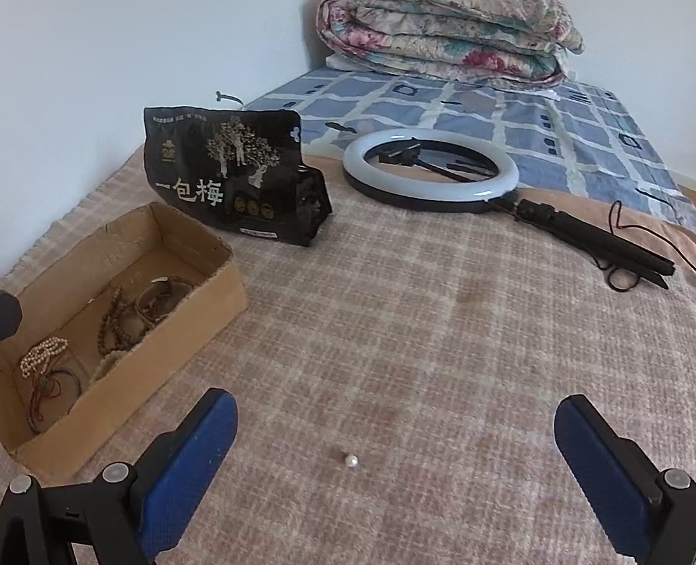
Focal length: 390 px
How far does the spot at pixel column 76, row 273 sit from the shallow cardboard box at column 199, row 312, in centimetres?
17.9 centimetres
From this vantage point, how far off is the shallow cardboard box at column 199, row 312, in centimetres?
29.7 centimetres
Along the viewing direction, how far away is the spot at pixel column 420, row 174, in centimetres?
53.4 centimetres
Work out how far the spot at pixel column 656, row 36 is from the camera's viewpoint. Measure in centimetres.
88.6 centimetres
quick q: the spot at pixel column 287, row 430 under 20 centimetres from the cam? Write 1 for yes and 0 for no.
0
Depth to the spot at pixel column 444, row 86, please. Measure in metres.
0.918 metres
